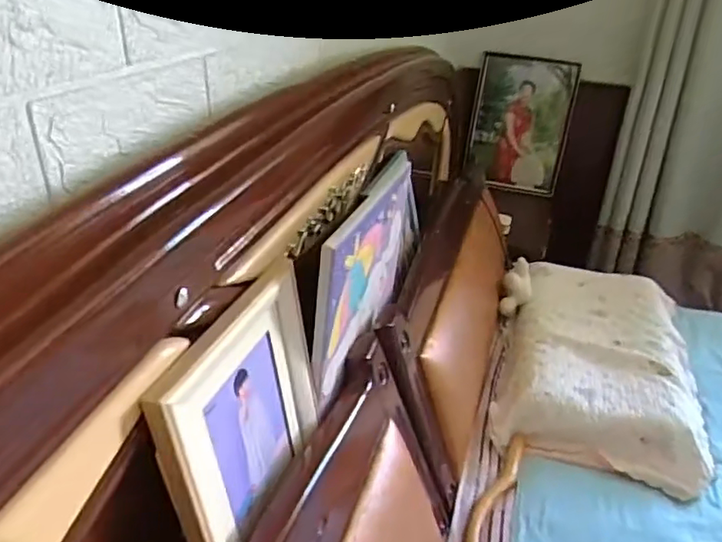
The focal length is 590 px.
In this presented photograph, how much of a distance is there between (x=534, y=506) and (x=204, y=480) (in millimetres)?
640

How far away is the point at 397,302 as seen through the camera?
92.8 centimetres

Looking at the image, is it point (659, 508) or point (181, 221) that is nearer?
point (181, 221)

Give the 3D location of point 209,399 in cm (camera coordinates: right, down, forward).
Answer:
(-12.7, 10.8, 50.7)

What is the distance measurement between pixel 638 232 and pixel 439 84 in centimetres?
77.3

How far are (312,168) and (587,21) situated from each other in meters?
1.25

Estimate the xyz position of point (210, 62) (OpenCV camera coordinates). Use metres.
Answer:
(-0.133, -0.185, 0.534)

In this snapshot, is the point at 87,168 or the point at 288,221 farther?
the point at 288,221

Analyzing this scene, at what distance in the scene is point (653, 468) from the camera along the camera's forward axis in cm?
100.2

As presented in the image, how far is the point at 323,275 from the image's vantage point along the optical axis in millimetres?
613

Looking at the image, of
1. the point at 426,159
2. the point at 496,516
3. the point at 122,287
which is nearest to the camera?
the point at 122,287

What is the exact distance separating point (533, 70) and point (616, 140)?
32.2 cm

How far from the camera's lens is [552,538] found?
0.89m

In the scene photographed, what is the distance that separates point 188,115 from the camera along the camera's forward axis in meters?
0.51

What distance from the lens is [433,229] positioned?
1080mm

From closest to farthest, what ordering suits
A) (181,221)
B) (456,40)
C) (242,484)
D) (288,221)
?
1. (181,221)
2. (242,484)
3. (288,221)
4. (456,40)

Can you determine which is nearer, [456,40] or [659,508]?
[659,508]

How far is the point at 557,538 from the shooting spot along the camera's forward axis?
2.912 ft

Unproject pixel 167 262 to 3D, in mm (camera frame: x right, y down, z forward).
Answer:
(-140, -6, 440)

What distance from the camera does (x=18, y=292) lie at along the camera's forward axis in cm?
34.2

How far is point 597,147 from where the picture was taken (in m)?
1.67

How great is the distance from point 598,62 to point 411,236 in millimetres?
922

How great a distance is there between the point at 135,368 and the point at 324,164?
1.155 ft
